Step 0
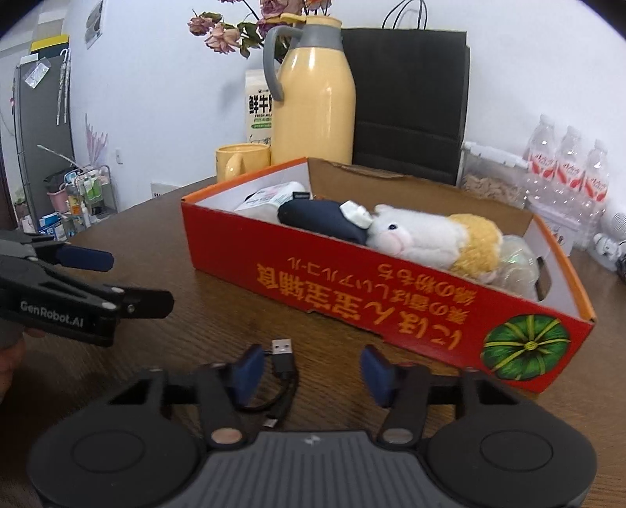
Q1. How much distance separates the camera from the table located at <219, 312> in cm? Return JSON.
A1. {"value_cm": 22}

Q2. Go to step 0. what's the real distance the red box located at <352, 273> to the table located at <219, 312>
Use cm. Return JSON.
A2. {"value_cm": 11}

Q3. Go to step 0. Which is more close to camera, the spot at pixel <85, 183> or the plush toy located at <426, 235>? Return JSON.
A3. {"value": "plush toy located at <426, 235>"}

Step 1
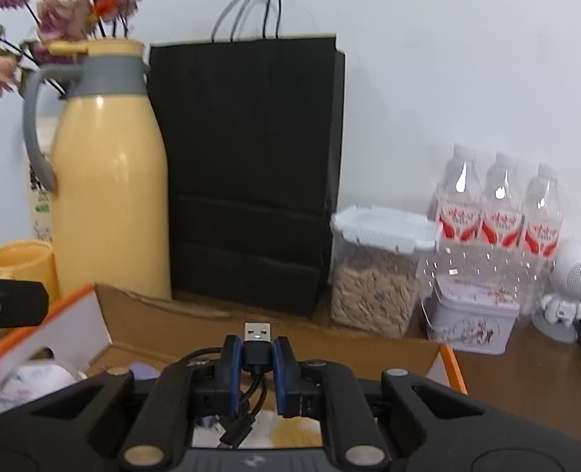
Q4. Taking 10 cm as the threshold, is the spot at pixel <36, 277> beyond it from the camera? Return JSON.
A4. {"value": true}

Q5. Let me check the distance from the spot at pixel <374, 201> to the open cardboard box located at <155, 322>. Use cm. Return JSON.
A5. {"value_cm": 34}

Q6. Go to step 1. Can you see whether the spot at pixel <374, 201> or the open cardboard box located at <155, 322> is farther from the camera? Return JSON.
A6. {"value": "spot at pixel <374, 201>"}

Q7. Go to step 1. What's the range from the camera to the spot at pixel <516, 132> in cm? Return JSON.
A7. {"value_cm": 44}

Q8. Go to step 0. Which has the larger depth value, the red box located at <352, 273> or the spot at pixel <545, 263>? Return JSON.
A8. {"value": "spot at pixel <545, 263>"}

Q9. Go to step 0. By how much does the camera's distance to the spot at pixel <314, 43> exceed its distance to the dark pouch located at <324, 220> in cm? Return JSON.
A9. {"value_cm": 12}

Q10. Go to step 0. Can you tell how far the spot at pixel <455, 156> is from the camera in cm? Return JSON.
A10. {"value_cm": 42}

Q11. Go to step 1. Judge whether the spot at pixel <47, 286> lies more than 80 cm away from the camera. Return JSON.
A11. {"value": false}

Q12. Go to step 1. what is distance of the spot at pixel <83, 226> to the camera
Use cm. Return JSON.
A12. {"value_cm": 34}

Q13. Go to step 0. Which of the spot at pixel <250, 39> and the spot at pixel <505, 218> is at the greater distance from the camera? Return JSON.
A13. {"value": "spot at pixel <250, 39>"}

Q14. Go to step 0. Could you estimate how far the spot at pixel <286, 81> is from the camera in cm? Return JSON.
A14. {"value_cm": 36}

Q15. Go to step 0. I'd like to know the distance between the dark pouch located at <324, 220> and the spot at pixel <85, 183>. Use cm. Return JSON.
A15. {"value_cm": 169}

